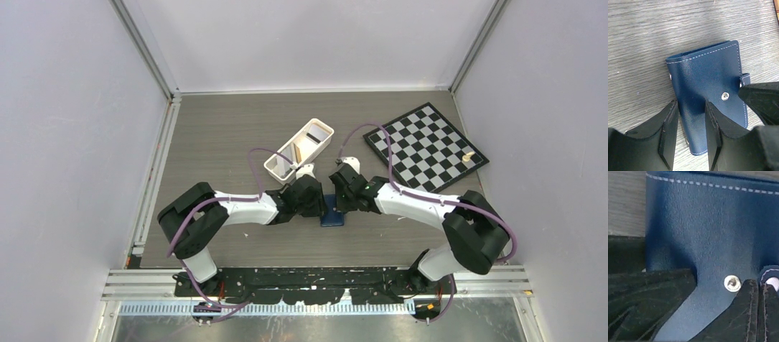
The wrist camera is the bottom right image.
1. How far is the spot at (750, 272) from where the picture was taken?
about 15.9 cm
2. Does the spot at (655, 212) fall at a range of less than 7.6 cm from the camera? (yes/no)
no
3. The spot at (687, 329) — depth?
about 18.2 cm
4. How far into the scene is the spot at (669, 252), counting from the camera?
about 16.9 cm
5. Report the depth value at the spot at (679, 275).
about 15.7 cm
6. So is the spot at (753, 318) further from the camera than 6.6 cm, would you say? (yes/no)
yes
